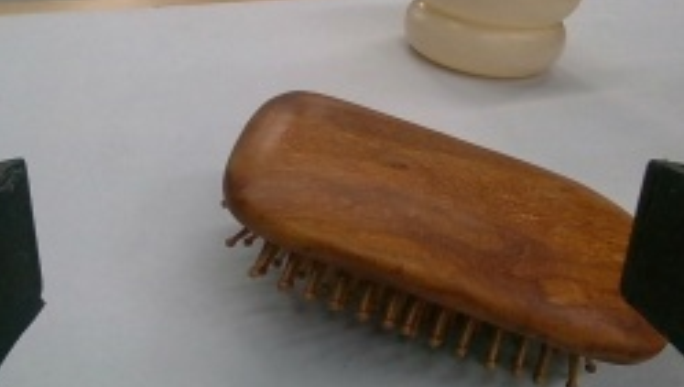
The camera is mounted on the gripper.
Pixel 81,262 appears at a camera distance of nineteen centimetres.
From where the picture was taken, pixel 100,155 is about twenty-five centimetres away.
The camera is separated from pixel 509,94 by thirty-seven centimetres.
The scene depth at pixel 396,171 is eighteen centimetres.
The segment joining pixel 114,50 and pixel 81,262 has a length of twenty centimetres.
